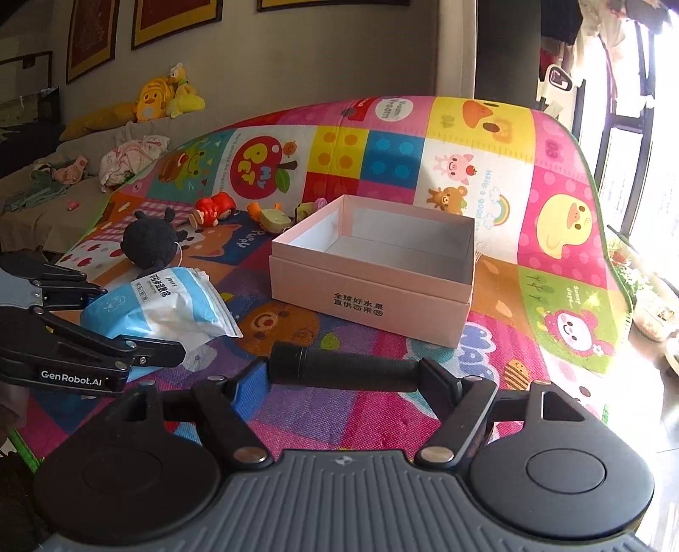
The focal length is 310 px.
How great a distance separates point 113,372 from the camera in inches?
4.86

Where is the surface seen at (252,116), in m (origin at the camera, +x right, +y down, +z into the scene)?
(-0.380, -0.707, 1.143)

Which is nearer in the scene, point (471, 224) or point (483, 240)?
point (471, 224)

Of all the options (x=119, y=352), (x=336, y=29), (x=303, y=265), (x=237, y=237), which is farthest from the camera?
(x=336, y=29)

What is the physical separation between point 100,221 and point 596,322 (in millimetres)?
998

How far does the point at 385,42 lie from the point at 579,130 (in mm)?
2331

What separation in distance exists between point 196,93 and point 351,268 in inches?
61.79

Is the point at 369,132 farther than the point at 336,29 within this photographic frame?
No

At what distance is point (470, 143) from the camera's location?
0.475m

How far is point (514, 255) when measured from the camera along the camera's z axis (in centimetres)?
48.8

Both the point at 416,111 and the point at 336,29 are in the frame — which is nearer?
the point at 416,111

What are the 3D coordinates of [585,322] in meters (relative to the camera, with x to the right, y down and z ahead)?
(0.377, 0.056, 0.386)

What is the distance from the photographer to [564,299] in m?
0.419

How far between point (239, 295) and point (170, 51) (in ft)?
5.726

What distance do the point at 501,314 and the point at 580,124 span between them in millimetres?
3082

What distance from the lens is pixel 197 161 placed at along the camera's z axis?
59.9 cm

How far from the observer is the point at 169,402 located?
77 mm

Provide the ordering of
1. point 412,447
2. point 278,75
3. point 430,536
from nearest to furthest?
point 430,536, point 412,447, point 278,75

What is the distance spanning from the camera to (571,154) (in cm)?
42.6

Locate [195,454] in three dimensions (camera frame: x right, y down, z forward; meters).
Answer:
(-0.030, 0.034, 0.052)

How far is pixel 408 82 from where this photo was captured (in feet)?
3.623

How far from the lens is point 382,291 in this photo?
27.7 centimetres

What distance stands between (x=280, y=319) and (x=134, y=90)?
6.405 feet
